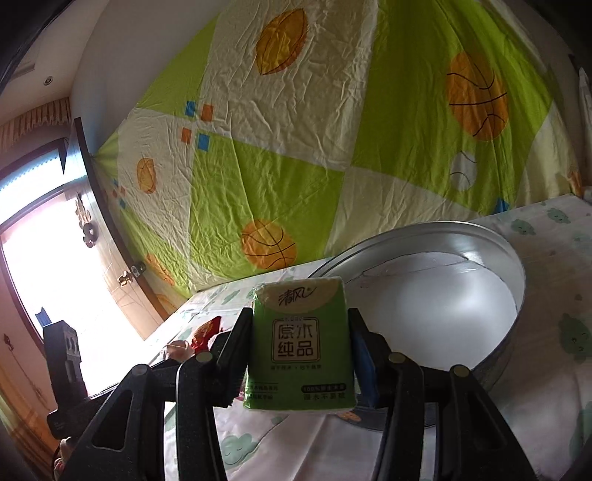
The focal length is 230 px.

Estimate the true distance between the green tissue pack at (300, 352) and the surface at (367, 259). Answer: 28.0 centimeters
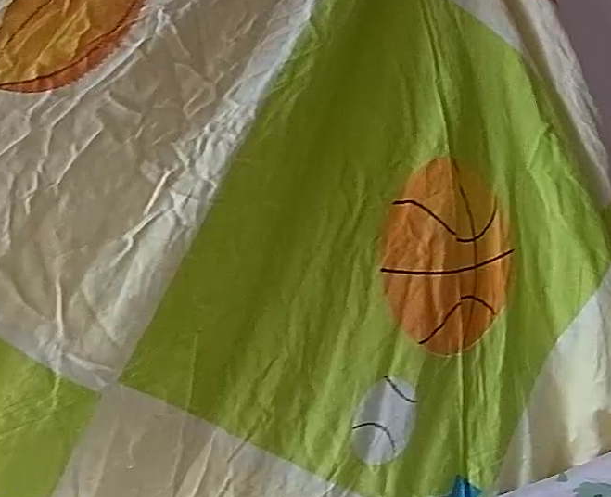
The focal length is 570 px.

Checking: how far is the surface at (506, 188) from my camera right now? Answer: 50.1 centimeters
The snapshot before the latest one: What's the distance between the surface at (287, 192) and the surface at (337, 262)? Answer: 19.3 centimeters
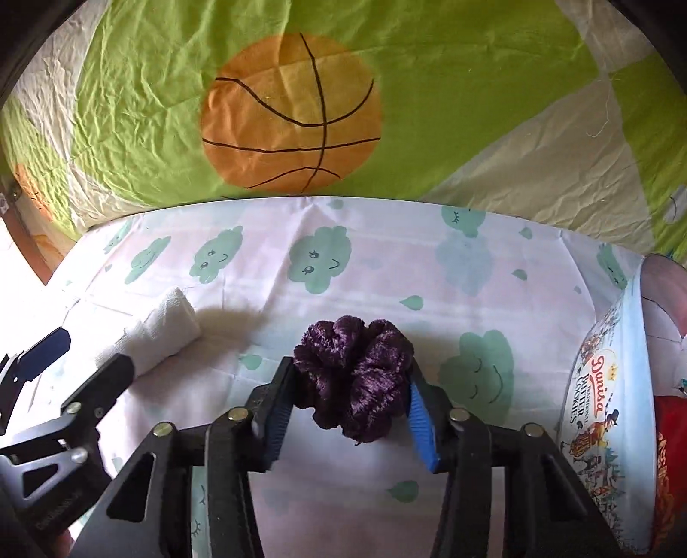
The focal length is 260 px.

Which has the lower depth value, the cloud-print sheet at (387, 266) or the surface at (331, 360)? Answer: the surface at (331, 360)
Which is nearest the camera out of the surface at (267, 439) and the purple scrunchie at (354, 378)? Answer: the surface at (267, 439)
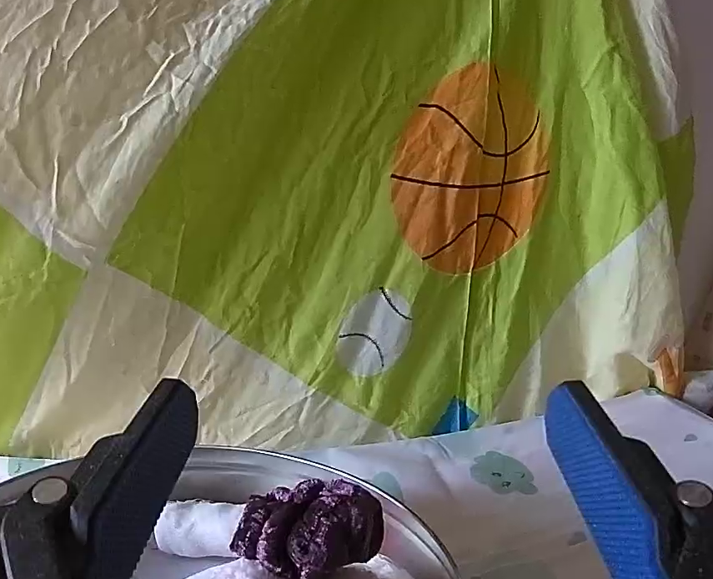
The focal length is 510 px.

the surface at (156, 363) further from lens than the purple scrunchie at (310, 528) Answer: yes
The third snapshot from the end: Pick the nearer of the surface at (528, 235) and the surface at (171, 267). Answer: the surface at (171, 267)
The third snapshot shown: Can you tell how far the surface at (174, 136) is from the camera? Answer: 16.1 centimeters
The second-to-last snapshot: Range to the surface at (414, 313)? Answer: 15.2 centimeters
